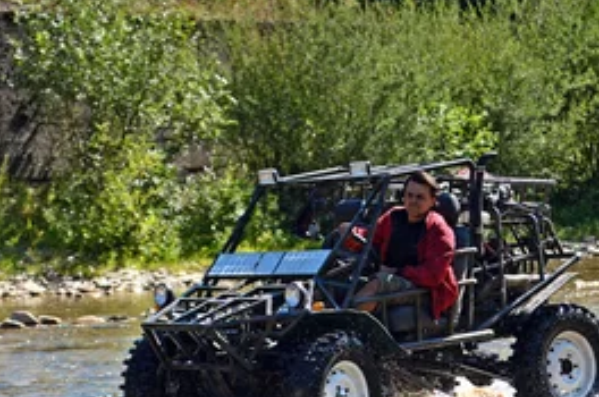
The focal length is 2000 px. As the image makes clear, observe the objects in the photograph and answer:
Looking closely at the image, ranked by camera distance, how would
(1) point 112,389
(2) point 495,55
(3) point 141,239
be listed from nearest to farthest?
1. (1) point 112,389
2. (3) point 141,239
3. (2) point 495,55

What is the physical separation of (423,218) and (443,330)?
83 centimetres

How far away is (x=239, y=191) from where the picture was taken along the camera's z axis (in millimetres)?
32563

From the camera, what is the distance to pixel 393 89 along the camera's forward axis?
3344cm

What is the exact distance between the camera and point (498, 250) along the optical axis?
15.3 m

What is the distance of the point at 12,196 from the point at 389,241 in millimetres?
18069

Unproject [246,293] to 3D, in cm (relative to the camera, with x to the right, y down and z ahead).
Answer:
(-37, 67, 1413)

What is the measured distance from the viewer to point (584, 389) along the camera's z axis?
1542 cm

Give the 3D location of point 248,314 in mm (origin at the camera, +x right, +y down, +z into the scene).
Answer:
(-351, 796, 13810)

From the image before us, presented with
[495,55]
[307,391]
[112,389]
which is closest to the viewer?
[307,391]

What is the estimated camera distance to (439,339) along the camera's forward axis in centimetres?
1452

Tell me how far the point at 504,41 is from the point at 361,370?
23645 mm

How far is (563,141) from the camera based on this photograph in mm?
36494

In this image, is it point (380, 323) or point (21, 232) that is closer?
point (380, 323)

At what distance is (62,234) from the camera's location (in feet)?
101

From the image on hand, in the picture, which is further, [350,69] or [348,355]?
[350,69]

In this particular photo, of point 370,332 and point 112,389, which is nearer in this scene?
point 370,332

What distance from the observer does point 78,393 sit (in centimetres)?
1753

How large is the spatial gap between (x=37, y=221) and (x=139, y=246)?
6.11ft

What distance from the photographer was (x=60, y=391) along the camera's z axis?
17.7 m

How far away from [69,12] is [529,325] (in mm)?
18263

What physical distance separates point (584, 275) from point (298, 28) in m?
7.49

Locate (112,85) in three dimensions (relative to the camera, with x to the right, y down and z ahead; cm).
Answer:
(-290, -176, 3148)
